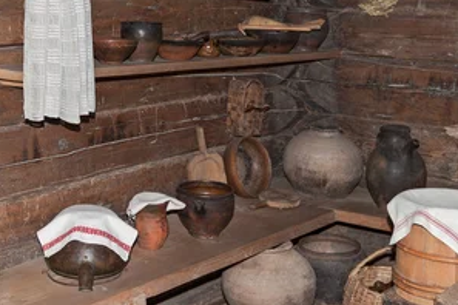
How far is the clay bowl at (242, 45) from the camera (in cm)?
449.2
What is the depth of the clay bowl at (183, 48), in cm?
412.9
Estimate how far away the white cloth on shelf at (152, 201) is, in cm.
405.1
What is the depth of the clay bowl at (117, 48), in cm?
379.7
